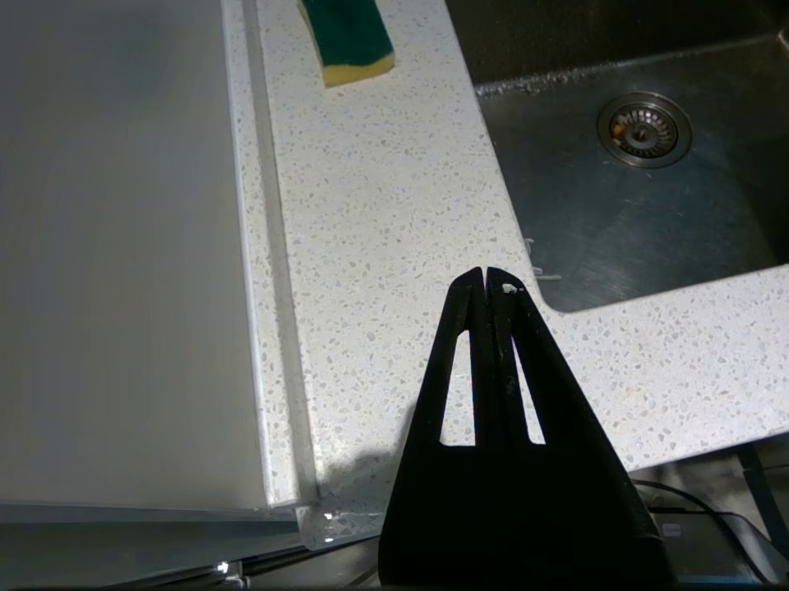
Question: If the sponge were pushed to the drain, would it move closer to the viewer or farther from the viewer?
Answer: farther

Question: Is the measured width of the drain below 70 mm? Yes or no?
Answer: no

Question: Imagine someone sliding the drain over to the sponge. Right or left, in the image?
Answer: left

